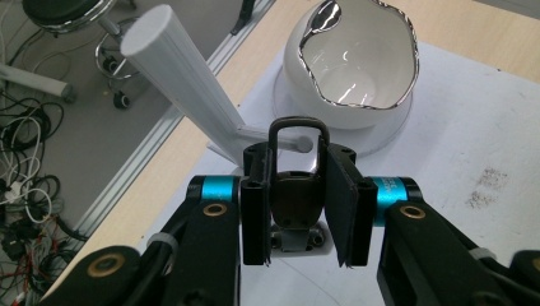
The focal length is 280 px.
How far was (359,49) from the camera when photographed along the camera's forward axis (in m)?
0.311

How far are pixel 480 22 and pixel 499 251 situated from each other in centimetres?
29.6

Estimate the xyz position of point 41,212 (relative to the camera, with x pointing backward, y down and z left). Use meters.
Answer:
(-1.091, 0.235, 0.911)

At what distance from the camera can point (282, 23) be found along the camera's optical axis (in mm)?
415

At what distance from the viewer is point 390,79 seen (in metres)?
0.295

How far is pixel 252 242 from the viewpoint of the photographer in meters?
0.078

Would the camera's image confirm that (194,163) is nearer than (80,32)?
Yes

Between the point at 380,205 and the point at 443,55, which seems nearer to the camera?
the point at 380,205

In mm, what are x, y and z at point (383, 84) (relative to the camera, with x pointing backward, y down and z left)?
(-305, -76, -126)

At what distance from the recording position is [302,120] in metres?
0.120

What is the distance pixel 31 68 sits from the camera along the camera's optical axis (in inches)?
55.19

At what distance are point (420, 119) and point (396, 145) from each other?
45 millimetres

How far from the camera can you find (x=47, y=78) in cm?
125.6

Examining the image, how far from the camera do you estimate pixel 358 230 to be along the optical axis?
0.074 m

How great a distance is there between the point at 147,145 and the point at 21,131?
658 millimetres

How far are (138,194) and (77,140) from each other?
1.080 m

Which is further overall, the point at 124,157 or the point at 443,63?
the point at 124,157
